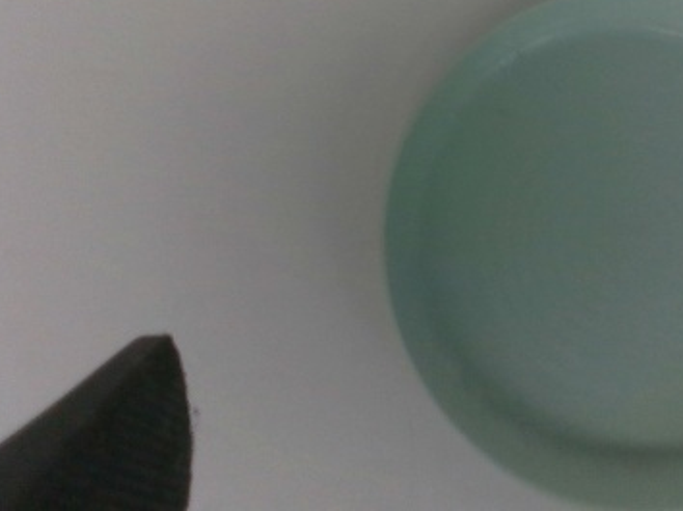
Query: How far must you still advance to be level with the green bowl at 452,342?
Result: That'd be 17.8 cm.
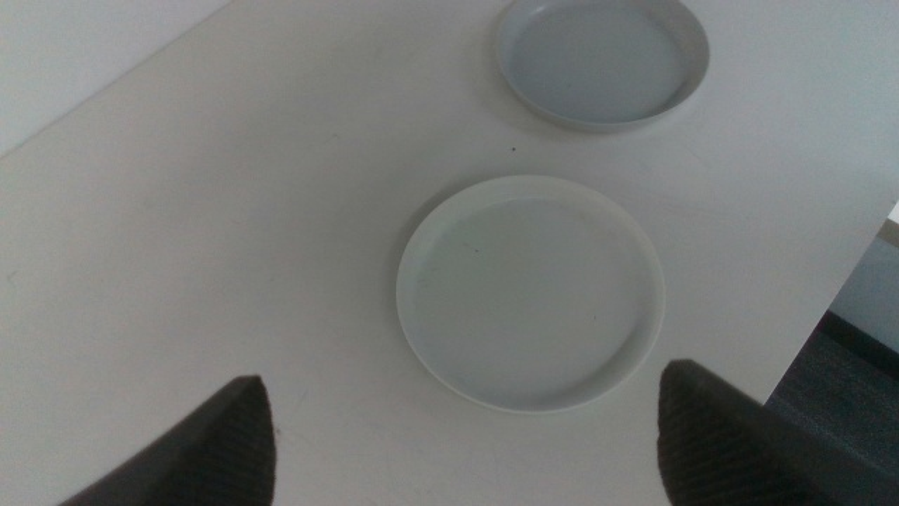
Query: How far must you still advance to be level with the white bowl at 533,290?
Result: That'd be 33.3 cm.
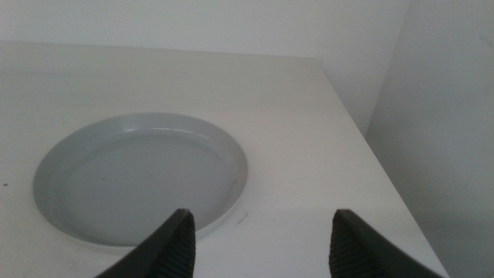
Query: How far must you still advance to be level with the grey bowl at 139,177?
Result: That'd be 19.9 cm.
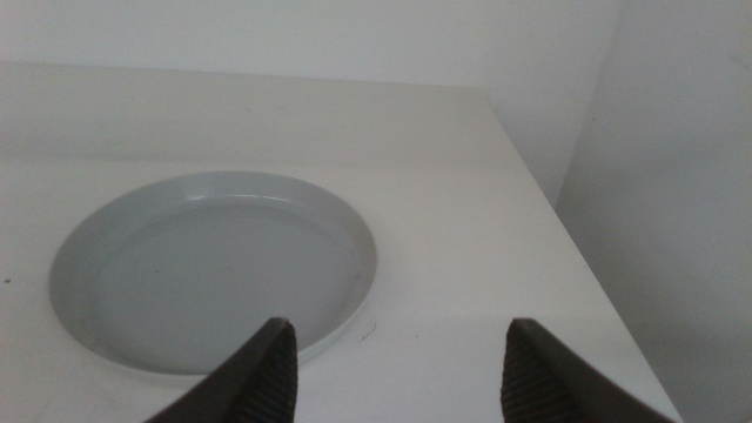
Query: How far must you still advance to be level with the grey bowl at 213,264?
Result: That'd be 20.5 cm.
